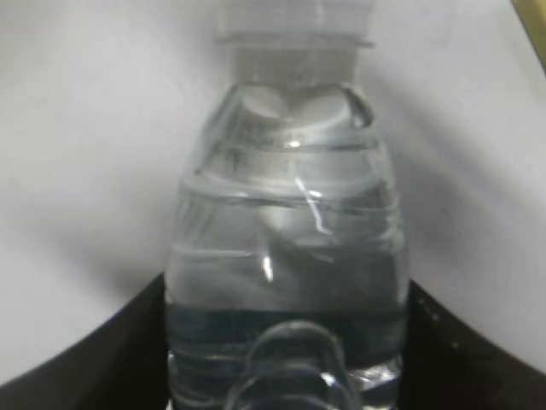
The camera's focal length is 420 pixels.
<question>If the image is split into two equal columns numbered 0 and 1 from the left, which holds the yellow eraser at (533, 19), column 0 or column 1?</question>
<answer>Column 1</answer>
<question>Which way would you flick the bottle at (311, 155), left or right from the camera's view, to shrink its gap to the yellow eraser at (533, 19)?</question>
<answer>Right</answer>
